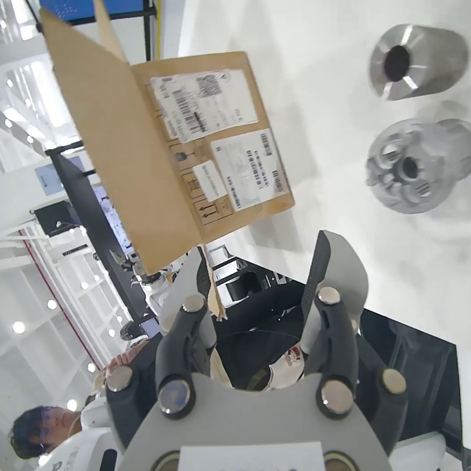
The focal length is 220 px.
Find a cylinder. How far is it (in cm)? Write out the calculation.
Location: (416, 61)
Opposite edges: (412, 24), (424, 95)
Apparent size = √((424 - 412)² + (95 - 24)²) = 72 px
Real size ≈ 3.8 cm
Distance = focal length · real size / apparent size = 220 · 3.8 / 72 = 11.6 cm
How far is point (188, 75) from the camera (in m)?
0.268
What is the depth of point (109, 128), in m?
0.198
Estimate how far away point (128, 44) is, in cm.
225.4
